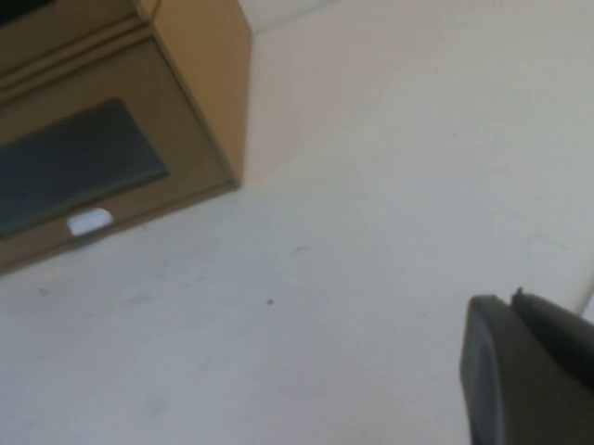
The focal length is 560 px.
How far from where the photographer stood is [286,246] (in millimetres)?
396

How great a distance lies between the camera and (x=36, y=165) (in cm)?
47.2

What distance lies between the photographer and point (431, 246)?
339 millimetres

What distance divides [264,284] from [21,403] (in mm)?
191

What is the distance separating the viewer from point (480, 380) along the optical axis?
105 mm

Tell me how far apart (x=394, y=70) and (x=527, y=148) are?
0.186 m

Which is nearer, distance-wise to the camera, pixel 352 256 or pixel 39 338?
pixel 352 256

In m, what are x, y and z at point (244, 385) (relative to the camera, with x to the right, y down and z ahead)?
(-0.026, 0.090, 0.321)

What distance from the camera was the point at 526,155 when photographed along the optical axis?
0.365 m

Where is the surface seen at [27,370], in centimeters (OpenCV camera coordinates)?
(-19.4, 10.5, 41.8)

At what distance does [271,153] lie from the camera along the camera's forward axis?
0.499 meters

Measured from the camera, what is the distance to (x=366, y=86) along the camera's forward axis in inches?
20.43

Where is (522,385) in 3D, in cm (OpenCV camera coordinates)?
(3.3, 2.2, 8.0)

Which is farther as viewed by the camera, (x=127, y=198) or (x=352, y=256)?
(x=127, y=198)

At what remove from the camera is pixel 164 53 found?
0.396m

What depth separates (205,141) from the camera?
1.460 feet

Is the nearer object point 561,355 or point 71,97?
point 561,355

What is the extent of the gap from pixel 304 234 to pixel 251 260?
0.043 metres

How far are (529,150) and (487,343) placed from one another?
303mm

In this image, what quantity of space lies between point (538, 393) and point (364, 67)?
50.7cm

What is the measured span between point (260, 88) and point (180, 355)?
0.345 m

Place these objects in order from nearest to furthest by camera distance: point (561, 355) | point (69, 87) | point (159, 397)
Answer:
point (561, 355)
point (159, 397)
point (69, 87)

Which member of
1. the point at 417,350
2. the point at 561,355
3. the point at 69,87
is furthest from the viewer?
the point at 69,87
